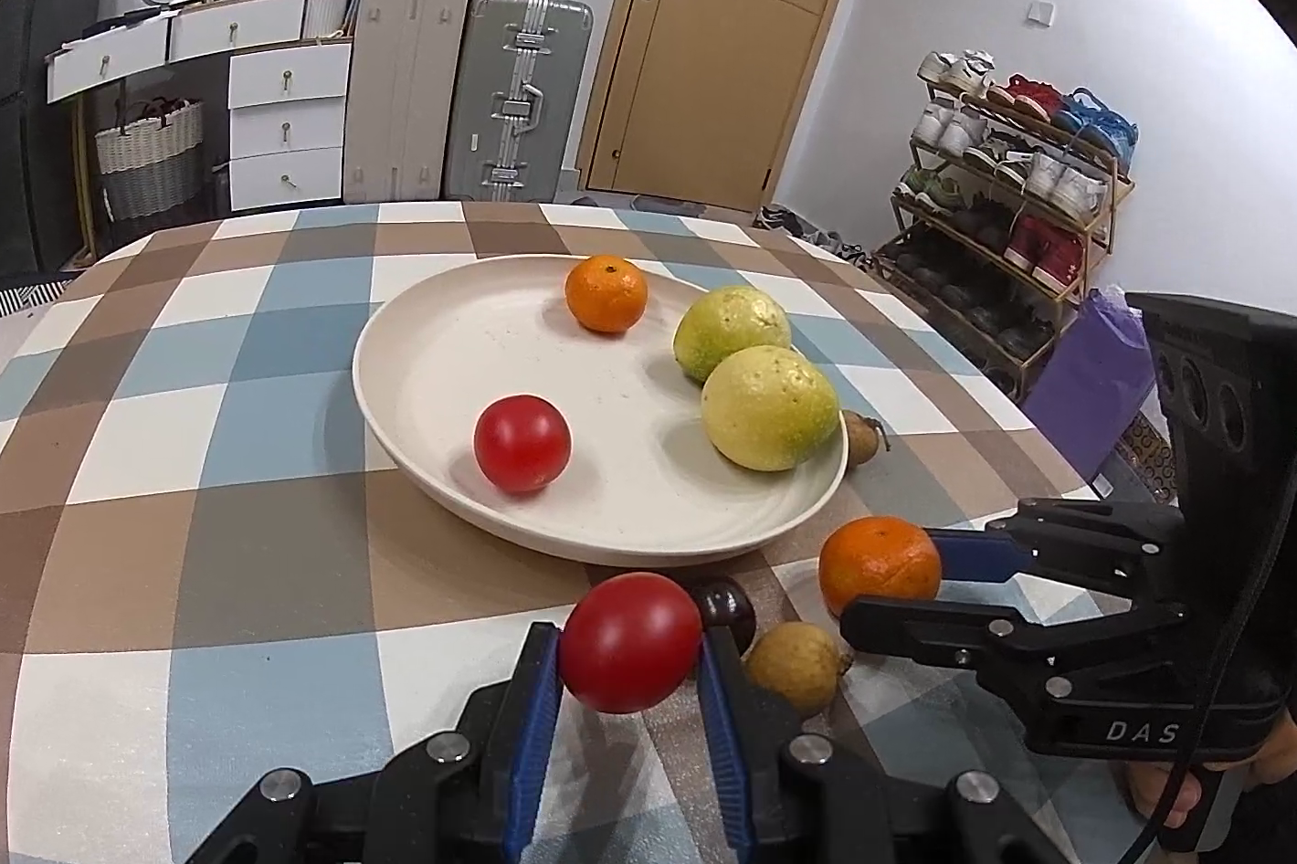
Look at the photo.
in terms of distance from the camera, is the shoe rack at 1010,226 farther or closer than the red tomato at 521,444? Farther
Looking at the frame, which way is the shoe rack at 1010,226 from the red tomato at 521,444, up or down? Up
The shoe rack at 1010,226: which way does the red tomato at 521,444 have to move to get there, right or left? Right
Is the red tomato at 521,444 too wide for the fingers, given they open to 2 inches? No
